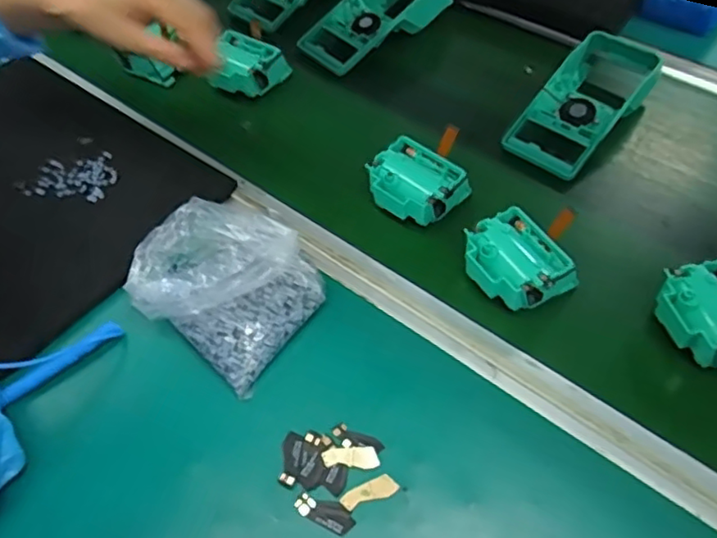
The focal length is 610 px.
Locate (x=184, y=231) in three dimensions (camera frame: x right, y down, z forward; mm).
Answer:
(-140, -30, 490)

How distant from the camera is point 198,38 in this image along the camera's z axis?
0.477 metres

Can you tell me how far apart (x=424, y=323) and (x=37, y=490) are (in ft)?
0.979

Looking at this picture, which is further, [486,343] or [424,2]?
[424,2]

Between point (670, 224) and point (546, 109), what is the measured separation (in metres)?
0.173

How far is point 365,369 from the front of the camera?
462 mm

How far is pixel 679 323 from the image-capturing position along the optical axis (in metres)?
0.442

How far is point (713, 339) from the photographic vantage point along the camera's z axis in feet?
1.399

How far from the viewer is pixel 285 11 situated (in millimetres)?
752

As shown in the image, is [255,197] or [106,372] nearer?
[106,372]

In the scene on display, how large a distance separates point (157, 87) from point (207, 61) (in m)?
0.224

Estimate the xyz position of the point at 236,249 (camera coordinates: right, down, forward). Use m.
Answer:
(-0.090, -0.014, 0.452)

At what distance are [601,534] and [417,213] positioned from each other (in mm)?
276

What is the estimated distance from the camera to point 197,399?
466 mm

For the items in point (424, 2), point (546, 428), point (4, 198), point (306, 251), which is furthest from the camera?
point (424, 2)

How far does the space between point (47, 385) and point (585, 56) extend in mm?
617

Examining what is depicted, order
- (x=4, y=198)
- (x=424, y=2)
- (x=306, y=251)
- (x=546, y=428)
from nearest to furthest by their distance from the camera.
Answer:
(x=546, y=428) < (x=306, y=251) < (x=4, y=198) < (x=424, y=2)

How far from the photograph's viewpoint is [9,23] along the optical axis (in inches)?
21.04

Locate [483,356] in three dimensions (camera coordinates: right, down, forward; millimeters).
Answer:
(94, 66, 459)

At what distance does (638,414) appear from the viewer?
47.4 centimetres

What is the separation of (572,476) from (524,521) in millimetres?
48

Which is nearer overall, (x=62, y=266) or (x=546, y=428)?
(x=546, y=428)

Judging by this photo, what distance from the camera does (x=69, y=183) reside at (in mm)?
569
